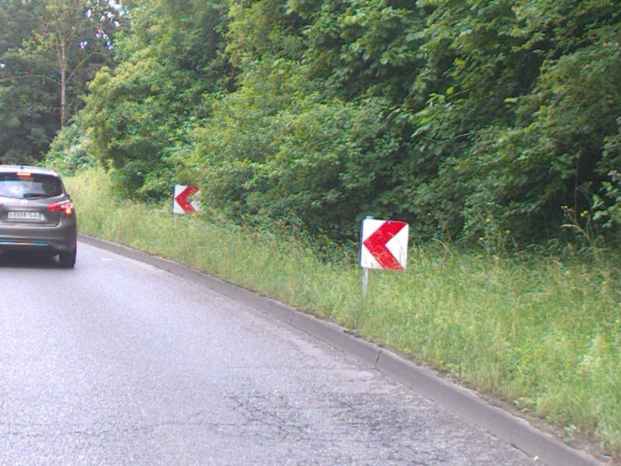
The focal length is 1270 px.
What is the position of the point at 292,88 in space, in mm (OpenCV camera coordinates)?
(-283, -2152, 19842)

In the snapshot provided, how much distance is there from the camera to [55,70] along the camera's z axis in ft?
219

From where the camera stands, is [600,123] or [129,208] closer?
[600,123]

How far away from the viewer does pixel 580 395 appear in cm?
752

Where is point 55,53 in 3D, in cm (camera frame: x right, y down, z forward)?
(-1306, -875, 6409)

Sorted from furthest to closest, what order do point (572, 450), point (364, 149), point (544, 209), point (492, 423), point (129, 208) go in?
point (129, 208)
point (364, 149)
point (544, 209)
point (492, 423)
point (572, 450)

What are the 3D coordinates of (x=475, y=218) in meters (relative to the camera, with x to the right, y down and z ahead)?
(1.98, -0.17, 15.42)

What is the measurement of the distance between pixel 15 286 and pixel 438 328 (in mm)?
7872

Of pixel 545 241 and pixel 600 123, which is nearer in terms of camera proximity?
pixel 600 123

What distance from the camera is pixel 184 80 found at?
108ft

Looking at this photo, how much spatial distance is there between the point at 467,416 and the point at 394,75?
10.9 m

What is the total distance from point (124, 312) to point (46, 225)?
5.51 meters

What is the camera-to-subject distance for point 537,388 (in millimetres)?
8191

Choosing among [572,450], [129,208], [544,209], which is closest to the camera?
[572,450]

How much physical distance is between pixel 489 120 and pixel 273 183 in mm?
3958

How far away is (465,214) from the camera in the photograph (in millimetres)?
15753

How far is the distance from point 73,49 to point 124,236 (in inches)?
1868

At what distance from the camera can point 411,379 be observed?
978 centimetres

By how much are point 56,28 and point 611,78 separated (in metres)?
56.2

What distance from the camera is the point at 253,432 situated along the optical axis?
25.8ft

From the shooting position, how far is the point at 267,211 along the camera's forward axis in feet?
61.7

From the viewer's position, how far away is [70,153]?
5397 cm

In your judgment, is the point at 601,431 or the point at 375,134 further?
the point at 375,134
